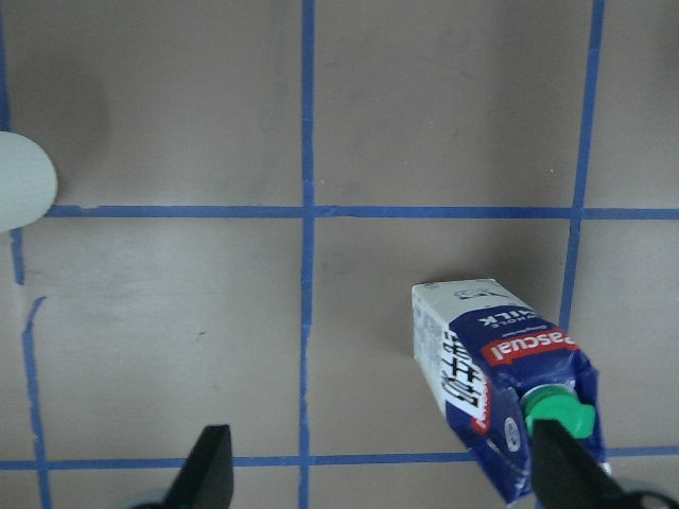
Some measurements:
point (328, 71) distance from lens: 0.400 metres
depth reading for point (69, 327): 0.434 metres
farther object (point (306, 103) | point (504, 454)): Point (306, 103)
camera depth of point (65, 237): 0.417 metres
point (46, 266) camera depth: 0.422 metres
